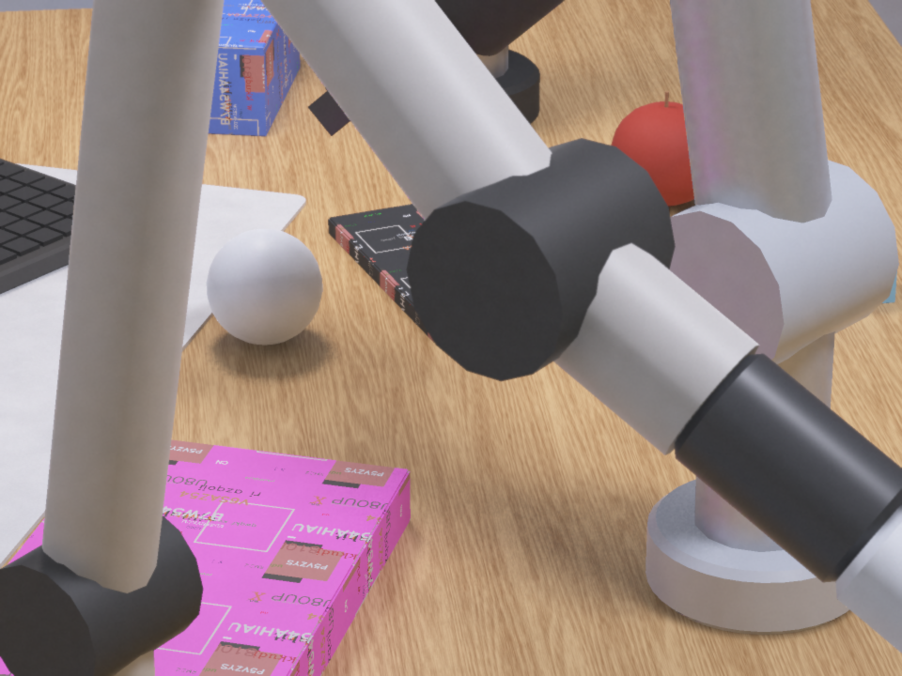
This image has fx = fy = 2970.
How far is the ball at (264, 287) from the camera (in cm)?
167.9
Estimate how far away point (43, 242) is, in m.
1.80
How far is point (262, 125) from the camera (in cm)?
200.5
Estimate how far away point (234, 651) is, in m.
1.36
